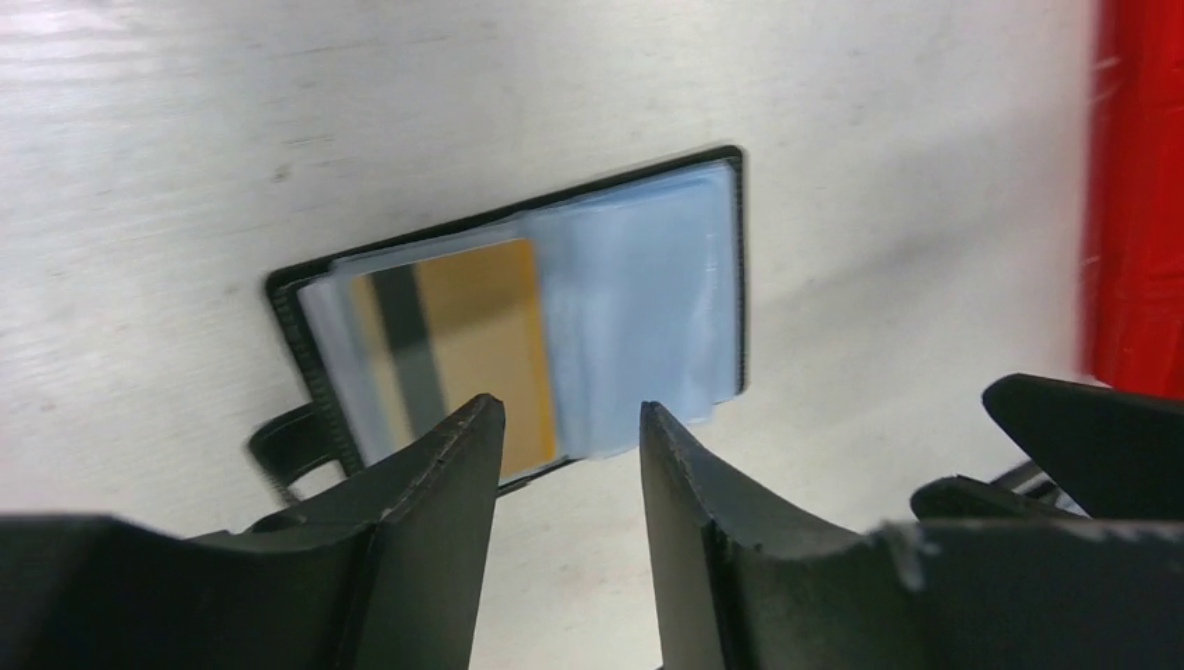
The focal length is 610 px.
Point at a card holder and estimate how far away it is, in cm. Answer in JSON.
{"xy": [619, 278], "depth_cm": 20.5}
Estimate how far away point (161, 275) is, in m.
0.15
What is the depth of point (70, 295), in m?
0.14
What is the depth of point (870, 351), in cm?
29.8
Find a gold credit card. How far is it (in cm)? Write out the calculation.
Position in the image: (446, 307)
Opposite edges: (375, 389), (545, 350)
Apparent size = sqrt((545 - 375)^2 + (389 - 350)^2) = 174 px
Real size ≈ 5.4 cm
Depth = focal length * real size / apparent size = 610 * 5.4 / 174 = 18.9 cm
